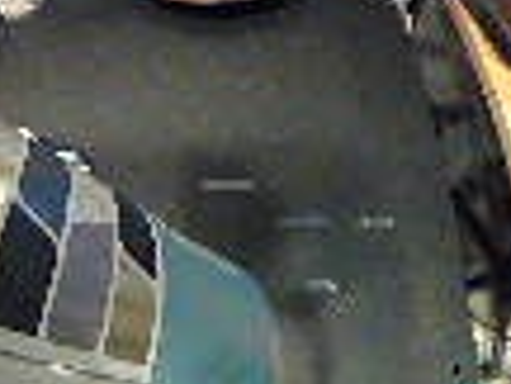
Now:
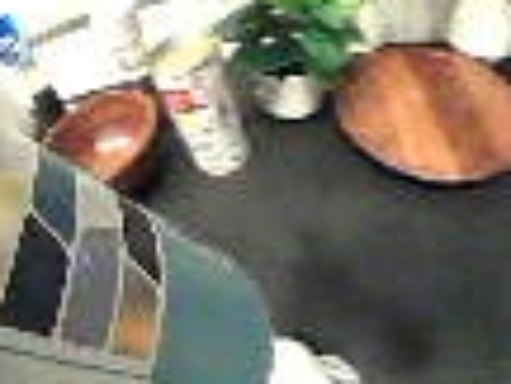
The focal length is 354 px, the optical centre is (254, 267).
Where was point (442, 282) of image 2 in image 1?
[187, 89]
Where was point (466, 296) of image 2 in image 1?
[208, 101]
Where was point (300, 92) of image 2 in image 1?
out of view
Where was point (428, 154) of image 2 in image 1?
out of view
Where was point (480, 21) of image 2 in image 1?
out of view
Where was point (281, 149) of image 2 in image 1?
out of view
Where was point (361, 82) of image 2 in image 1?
out of view
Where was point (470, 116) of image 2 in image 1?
out of view
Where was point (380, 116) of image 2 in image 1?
out of view
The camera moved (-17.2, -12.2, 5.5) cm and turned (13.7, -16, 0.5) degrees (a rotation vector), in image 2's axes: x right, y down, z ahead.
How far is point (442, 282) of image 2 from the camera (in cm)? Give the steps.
Same point in image 1: (187, 89)
Lens distortion: too large to triangulate
Depth ~ 36.1 cm
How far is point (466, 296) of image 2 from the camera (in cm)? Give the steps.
Same point in image 1: (208, 101)
Lens distortion: too large to triangulate
Depth ~ 34.9 cm
